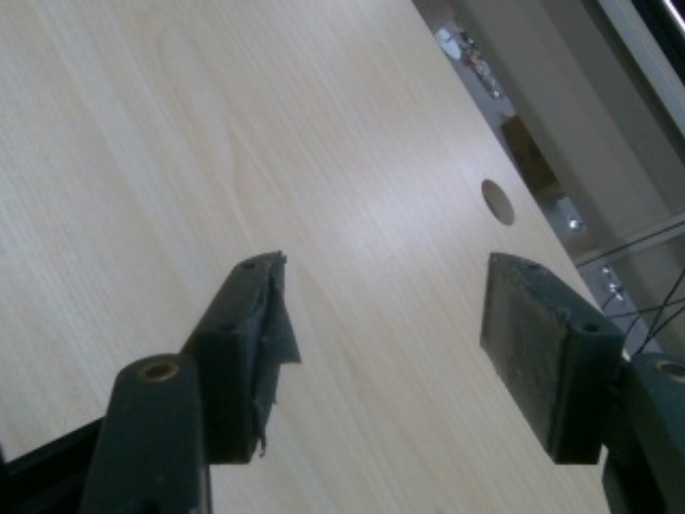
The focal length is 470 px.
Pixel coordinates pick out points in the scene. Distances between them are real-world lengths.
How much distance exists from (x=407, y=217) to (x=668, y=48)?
56.55 inches

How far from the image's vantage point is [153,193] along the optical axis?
0.213m

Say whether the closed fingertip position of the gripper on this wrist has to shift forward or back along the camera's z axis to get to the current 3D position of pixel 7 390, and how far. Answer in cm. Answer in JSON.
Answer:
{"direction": "forward", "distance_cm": 3.7}

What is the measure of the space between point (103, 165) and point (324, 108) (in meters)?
0.169

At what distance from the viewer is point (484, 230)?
40.8cm

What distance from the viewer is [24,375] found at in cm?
15.4

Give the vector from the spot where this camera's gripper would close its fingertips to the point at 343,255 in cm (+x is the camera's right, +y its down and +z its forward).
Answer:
(-0.8, -0.7, 16.5)

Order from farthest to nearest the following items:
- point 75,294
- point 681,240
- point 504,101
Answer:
point 504,101 → point 681,240 → point 75,294

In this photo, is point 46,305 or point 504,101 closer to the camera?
point 46,305

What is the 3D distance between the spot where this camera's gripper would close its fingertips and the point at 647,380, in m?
0.060

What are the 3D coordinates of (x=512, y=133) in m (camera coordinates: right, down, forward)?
(0.926, -0.670, 2.526)

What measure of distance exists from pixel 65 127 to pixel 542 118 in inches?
70.40

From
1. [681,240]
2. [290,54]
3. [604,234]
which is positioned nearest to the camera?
[290,54]

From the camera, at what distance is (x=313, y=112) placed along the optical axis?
0.318m

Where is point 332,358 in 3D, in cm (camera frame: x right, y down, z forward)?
(-0.5, 5.2, 24.1)

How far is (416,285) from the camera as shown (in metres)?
0.312

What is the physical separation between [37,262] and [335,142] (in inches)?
7.90

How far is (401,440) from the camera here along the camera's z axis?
0.813 ft

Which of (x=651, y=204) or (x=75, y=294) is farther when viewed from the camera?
(x=651, y=204)

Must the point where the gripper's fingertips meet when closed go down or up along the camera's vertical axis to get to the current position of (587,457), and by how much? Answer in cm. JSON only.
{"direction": "down", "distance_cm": 2.6}

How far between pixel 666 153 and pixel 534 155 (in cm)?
102.3

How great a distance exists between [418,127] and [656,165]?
145.9 centimetres

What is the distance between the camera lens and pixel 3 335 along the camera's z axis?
15.5 centimetres

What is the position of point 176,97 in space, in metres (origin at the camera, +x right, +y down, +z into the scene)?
(-0.088, -0.085, 0.246)

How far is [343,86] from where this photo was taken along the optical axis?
35.6 cm

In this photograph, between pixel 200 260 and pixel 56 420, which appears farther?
pixel 200 260

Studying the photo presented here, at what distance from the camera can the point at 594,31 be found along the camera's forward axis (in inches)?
60.18
